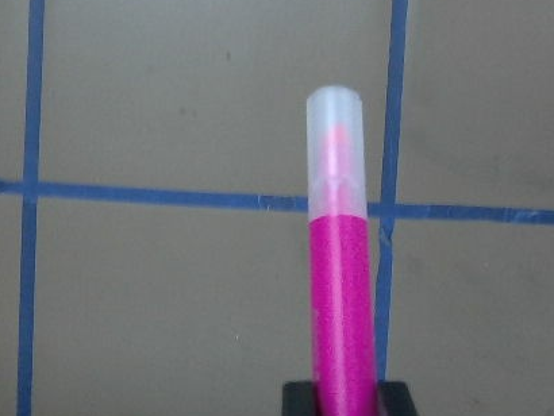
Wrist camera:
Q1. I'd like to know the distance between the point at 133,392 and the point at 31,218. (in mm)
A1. around 136 millimetres

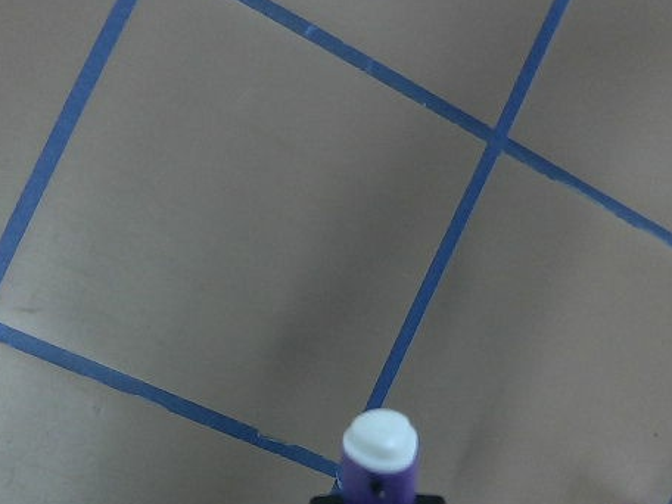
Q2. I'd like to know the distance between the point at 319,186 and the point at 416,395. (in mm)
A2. around 150 millimetres

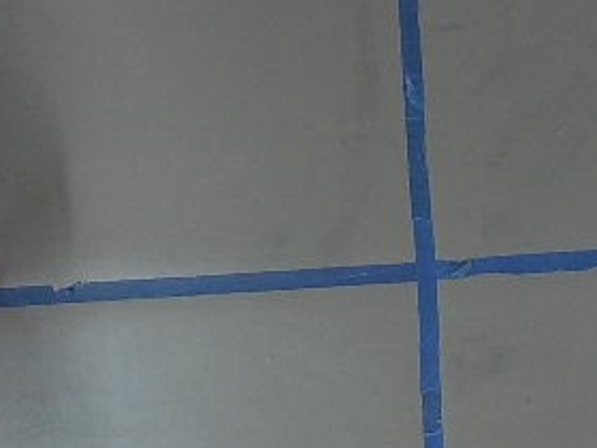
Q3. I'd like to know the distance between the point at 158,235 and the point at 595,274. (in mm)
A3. around 223 millimetres

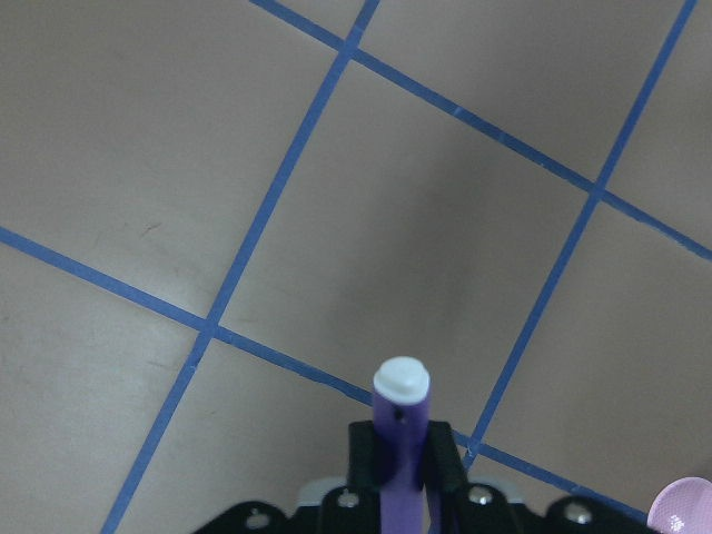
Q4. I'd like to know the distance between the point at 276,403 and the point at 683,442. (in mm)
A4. around 368 millimetres

